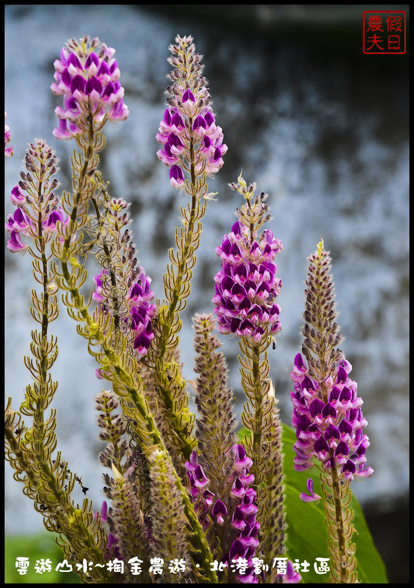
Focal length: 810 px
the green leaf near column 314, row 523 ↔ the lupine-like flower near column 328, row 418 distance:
0.12 m
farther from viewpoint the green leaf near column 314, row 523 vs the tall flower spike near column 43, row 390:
the green leaf
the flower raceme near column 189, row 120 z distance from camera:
0.34 m
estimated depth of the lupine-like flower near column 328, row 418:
0.33 m
